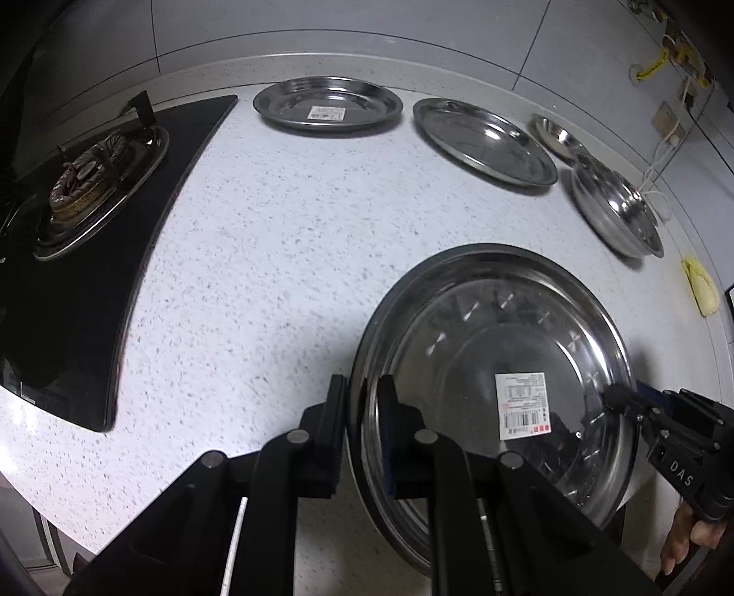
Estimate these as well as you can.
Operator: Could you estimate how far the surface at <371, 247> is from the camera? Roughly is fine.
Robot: The depth is 17 centimeters.
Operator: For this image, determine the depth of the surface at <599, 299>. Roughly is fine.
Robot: 19 centimeters.
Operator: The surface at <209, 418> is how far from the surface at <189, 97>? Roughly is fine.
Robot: Looks like 45 centimeters.
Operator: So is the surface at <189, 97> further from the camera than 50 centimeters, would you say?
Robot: no
